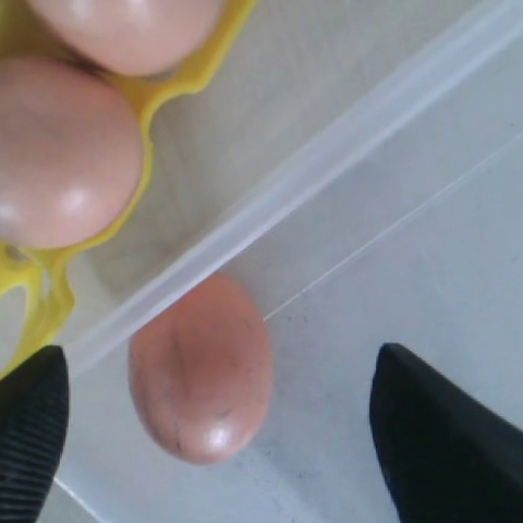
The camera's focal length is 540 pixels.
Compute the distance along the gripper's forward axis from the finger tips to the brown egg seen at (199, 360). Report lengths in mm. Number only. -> 17
